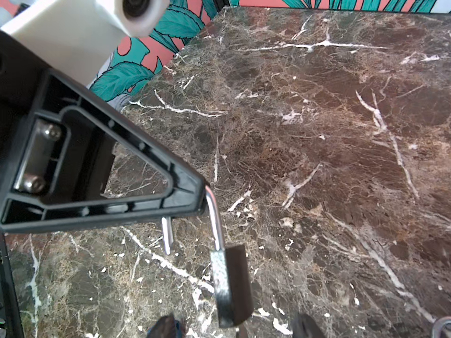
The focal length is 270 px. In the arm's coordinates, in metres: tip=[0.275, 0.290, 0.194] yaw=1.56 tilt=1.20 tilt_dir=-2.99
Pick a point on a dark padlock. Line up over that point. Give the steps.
Dark padlock: pixel (233, 298)
Where the gripper would land: (235, 333)
Error right in the picture ≈ 0.001 m
Error up in the picture ≈ 0.010 m
Picture right, in the arm's axes = (cos(yaw), sin(yaw)) = (cos(1.56), sin(1.56)) = (0.011, 1.000)
Picture up, in the arm's axes = (-sin(yaw), cos(yaw)) = (-1.000, 0.011)
Move = error right · picture right + error up · picture up = 0.001 · (0.011, 1.000) + 0.010 · (-1.000, 0.011) = (-0.010, 0.001) m
Target = tip + move = (0.275, 0.290) + (-0.010, 0.001) = (0.265, 0.291) m
Length of the move = √((-0.010)² + 0.001²) = 0.010 m
Already lined up (within 0.02 m)? 0.010 < 0.02, so yes
